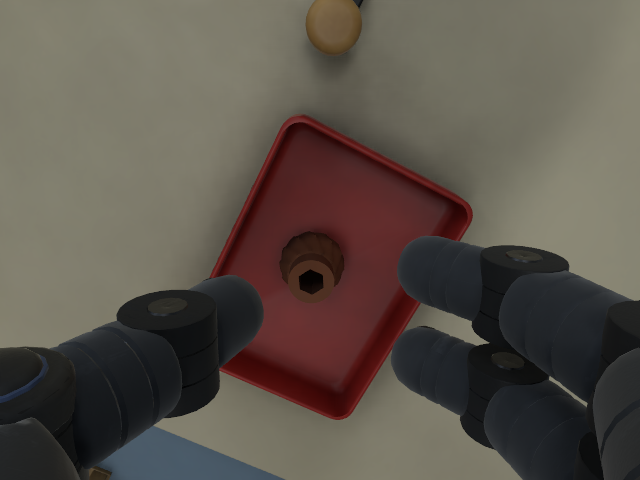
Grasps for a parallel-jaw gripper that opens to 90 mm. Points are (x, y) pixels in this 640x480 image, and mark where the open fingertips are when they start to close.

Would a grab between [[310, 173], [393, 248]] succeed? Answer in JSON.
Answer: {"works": false, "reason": "misses"}

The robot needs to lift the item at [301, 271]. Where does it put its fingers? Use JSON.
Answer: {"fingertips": [[301, 210], [321, 308]]}

